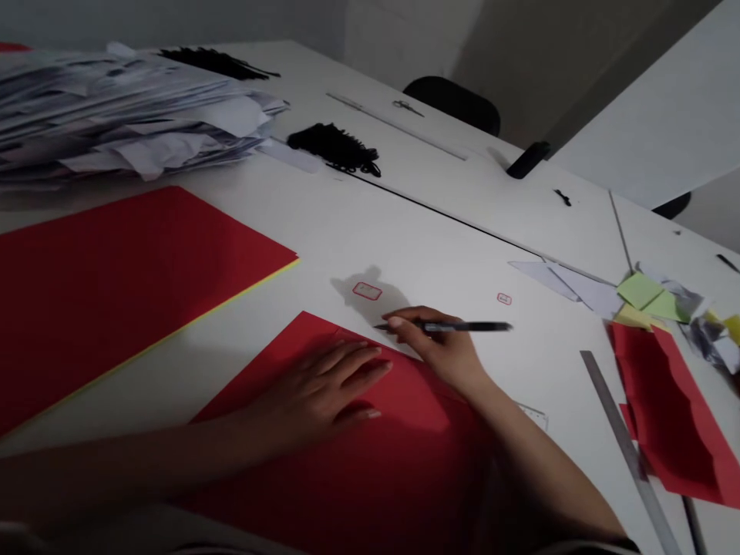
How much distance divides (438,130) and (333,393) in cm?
83.5

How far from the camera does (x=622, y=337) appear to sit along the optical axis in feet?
1.254

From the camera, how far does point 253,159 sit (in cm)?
44.2

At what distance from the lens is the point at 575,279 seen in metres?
0.444

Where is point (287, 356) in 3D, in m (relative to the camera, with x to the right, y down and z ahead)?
(-0.084, 0.111, 0.273)

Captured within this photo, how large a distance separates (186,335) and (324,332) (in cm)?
13.2

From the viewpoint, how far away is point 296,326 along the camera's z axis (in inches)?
12.00

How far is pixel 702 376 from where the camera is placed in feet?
1.322

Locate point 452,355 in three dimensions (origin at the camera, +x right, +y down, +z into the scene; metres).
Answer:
(0.076, 0.095, 0.214)

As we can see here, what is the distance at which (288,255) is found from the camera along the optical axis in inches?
13.70

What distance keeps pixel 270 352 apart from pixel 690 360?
80.4 centimetres

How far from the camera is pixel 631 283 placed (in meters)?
0.467

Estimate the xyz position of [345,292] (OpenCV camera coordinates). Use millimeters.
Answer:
(-31, 27, 340)

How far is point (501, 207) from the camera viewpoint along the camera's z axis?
52.1 centimetres

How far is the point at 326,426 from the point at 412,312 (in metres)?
0.150

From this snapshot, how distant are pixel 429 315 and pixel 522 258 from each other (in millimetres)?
337

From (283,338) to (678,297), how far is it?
0.863 metres

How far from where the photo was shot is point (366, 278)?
35.7 cm
